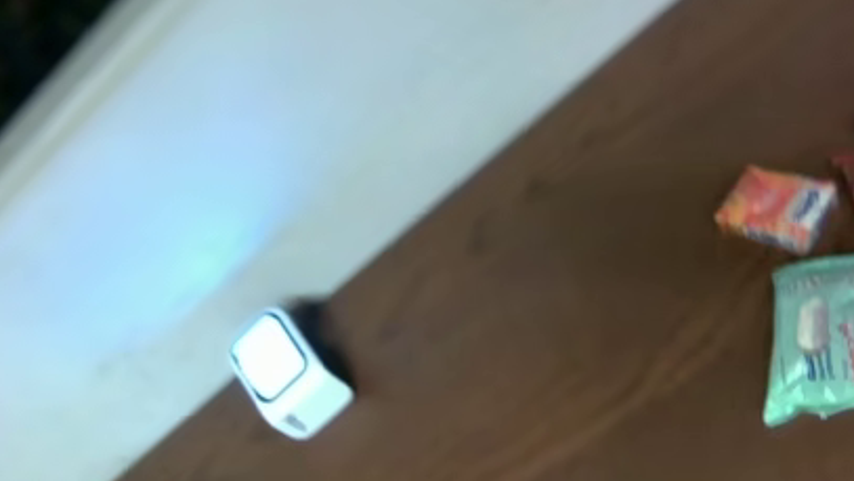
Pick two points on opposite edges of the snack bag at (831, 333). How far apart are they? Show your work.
Real span ≈ 12.3 cm
Endpoints: (828, 417), (835, 257)
Span in the image = √((835 − 828)² + (417 − 257)²) = 160 px
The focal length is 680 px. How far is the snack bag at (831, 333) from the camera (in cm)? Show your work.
Depth = focal length × real span ÷ span in the image = 680 × 12.3 ÷ 160 = 52.3 cm
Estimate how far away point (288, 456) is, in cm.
77.7
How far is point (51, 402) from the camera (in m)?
0.821
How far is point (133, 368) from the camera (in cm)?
82.7
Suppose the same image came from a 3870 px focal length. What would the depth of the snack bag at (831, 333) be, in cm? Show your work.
Depth = focal length × real span ÷ span in the image = 3870 × 12.3 ÷ 160 = 297.5 cm
